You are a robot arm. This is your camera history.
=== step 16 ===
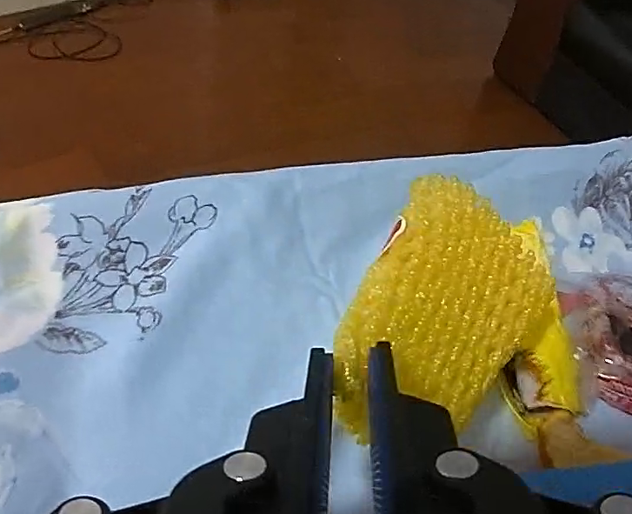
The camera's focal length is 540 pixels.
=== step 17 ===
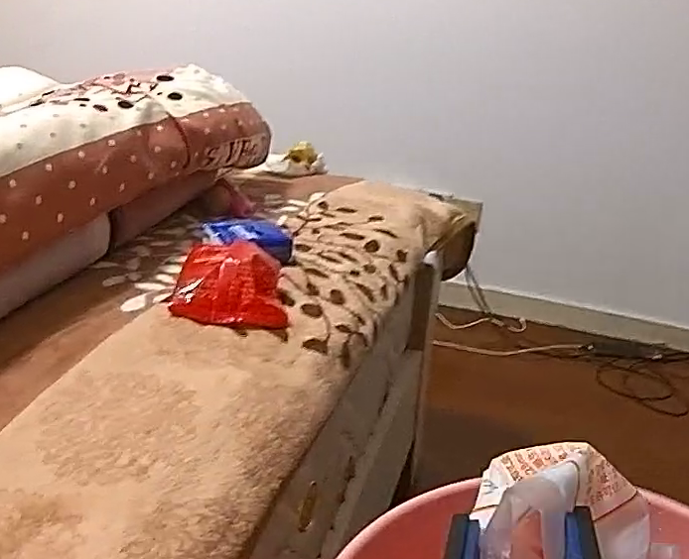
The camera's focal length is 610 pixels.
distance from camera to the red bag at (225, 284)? 48.2 cm
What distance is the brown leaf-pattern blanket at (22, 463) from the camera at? 30.5 cm
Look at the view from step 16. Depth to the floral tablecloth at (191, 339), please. 18.6 cm
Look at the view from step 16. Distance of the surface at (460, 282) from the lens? 14.4 cm
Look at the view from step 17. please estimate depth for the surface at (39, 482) 29.6 cm
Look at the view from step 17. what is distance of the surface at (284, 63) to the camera 172.8 cm
